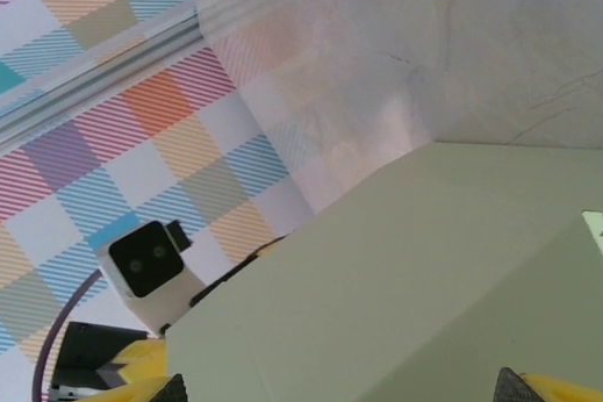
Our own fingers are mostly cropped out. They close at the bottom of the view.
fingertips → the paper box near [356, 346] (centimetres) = 4
